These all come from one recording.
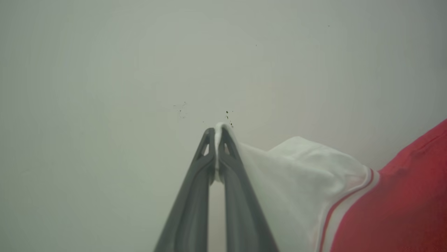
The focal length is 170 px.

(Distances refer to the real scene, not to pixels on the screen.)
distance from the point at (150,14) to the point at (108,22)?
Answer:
about 7.5 cm
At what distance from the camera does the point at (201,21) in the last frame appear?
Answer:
about 31.1 cm
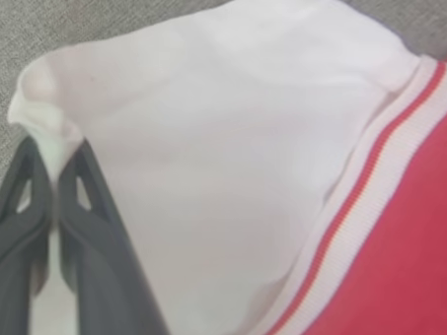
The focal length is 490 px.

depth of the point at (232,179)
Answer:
about 17.4 cm
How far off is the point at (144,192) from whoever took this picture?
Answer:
about 16.6 cm
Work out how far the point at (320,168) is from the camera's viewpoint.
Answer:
about 18.0 cm
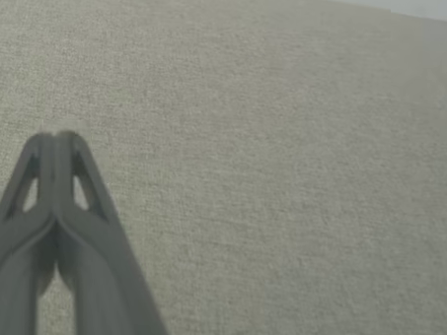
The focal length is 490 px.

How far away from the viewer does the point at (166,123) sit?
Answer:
about 27.4 cm
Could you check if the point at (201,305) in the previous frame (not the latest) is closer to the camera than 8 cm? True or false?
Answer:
false
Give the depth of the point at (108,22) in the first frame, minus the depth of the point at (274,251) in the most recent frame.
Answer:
5.5 cm
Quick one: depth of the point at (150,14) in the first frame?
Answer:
about 30.2 cm
